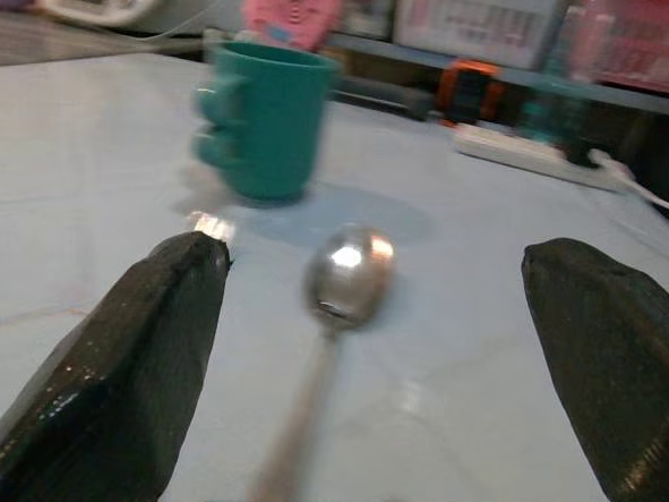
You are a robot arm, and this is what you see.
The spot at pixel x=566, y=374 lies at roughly 8 centimeters from the camera.
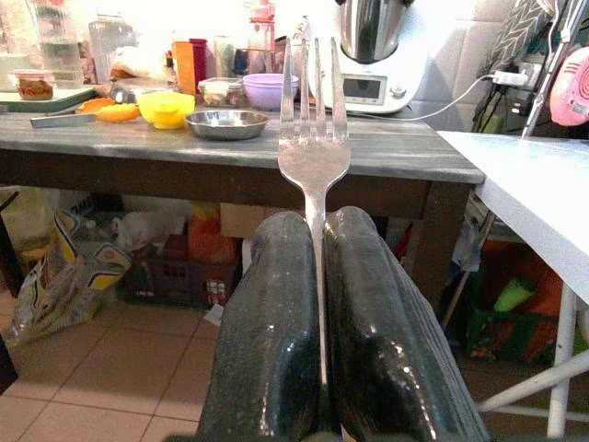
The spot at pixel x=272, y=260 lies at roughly 7 centimeters from the camera.
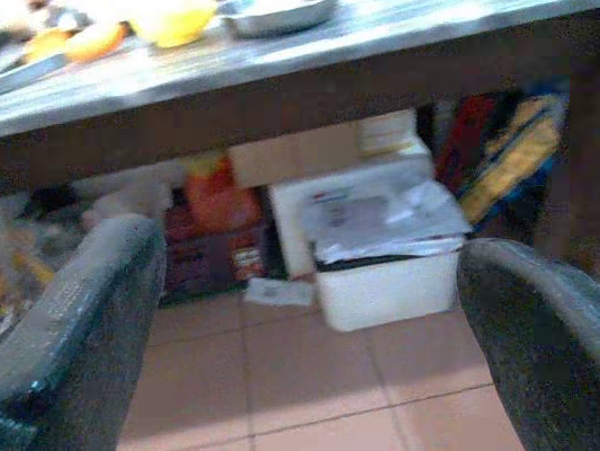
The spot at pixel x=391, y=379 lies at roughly 95 centimeters from the camera.
